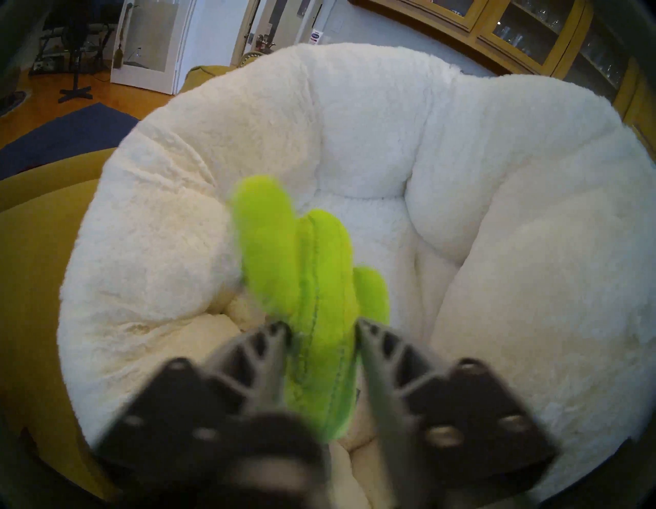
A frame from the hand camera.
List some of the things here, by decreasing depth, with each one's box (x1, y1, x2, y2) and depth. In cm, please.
white door: [245, 0, 323, 53]; 139.8 cm
white fluffy pet bed: [58, 44, 656, 509]; 14.7 cm

